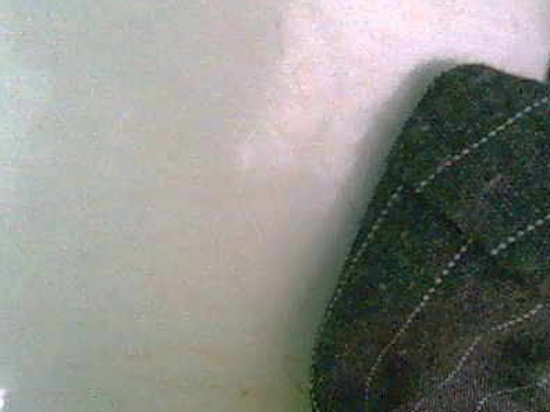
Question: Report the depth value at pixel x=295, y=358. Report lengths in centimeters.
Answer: 8.0

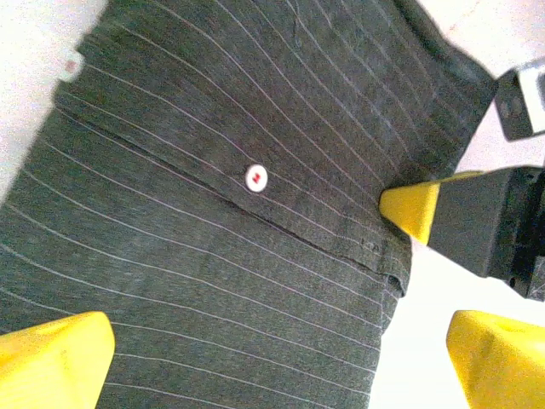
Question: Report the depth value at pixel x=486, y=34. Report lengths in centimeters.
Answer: 28.7

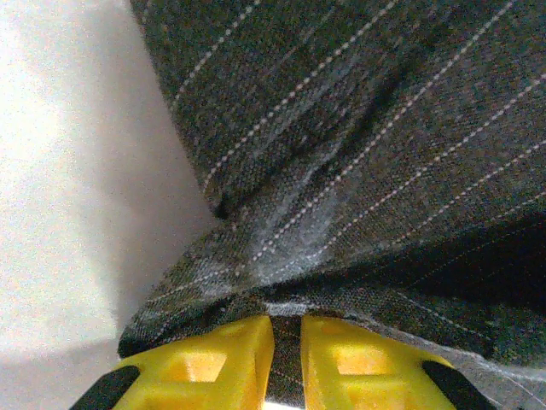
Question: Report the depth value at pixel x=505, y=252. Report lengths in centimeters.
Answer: 8.6

